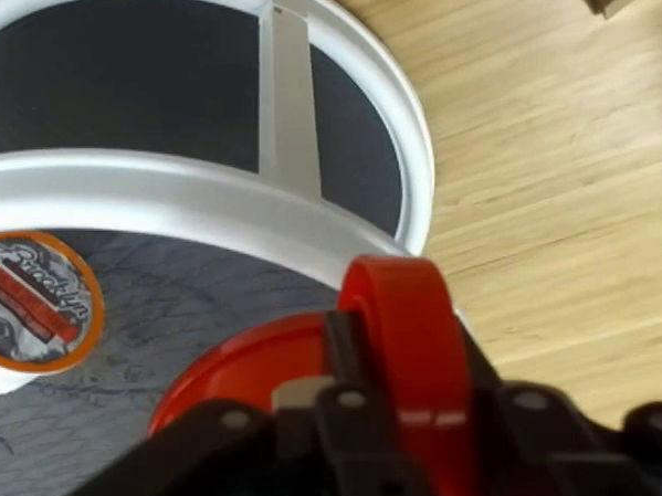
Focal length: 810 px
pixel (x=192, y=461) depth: 10.8 cm
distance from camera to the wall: no wall in view
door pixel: not found
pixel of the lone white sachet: no lone white sachet in view
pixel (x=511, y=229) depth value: 50.7 cm
